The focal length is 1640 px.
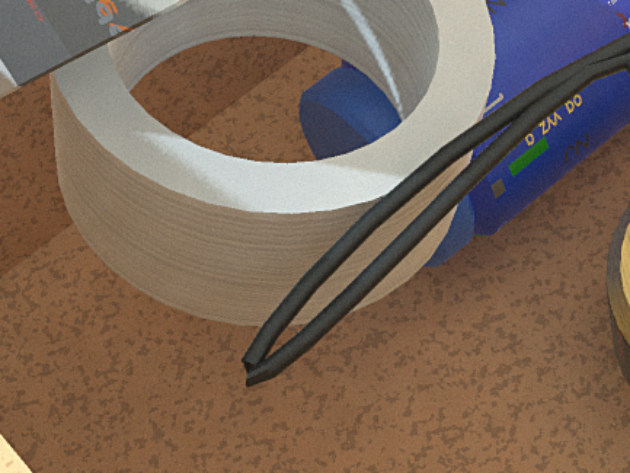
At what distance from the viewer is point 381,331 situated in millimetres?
470

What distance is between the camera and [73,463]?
0.466 meters

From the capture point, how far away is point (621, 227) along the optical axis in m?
0.433

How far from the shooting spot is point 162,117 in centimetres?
51.3

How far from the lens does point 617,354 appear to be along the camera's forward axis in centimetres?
43.8

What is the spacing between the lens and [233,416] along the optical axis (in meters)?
0.464

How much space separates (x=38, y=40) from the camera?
1.058 ft

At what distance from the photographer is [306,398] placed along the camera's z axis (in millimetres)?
463

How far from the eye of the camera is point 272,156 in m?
0.515
